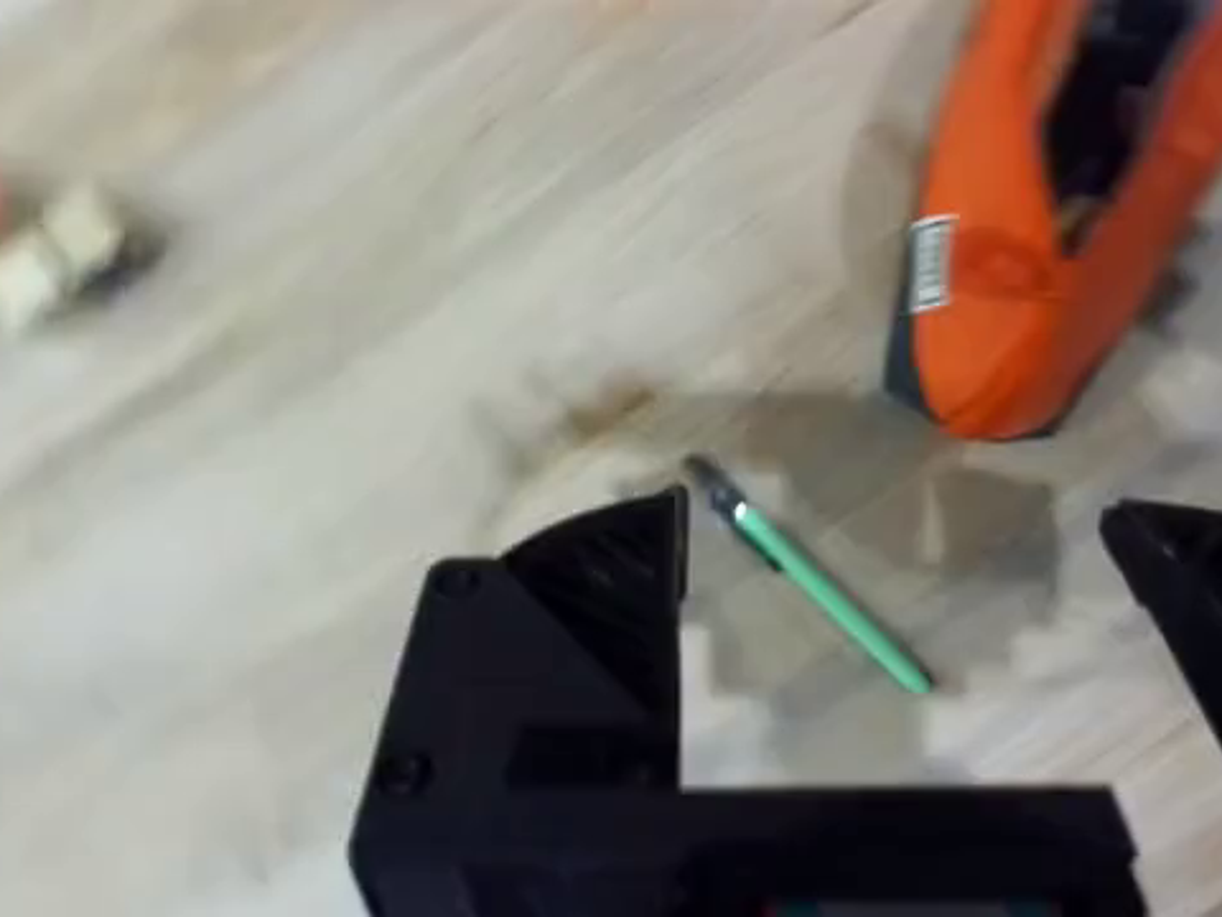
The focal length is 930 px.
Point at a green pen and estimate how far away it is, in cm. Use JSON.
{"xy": [749, 523], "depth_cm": 40.6}
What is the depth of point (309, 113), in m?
0.435
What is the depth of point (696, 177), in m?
0.426
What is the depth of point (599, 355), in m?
0.421
